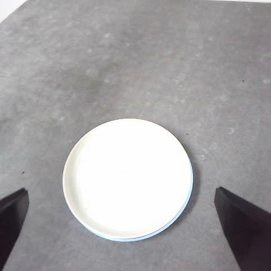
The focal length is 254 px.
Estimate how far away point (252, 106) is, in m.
0.461
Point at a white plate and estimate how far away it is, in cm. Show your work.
Location: (127, 178)
Edge pixels: (83, 224), (173, 134)
Apparent span = sqrt((173 - 83)^2 + (224 - 134)^2) = 127 px
True span: about 20.2 cm
Distance = focal length * true span / apparent span = 254 * 20.2 / 127 = 40.4 cm
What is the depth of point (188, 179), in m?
0.385
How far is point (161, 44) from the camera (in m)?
0.616
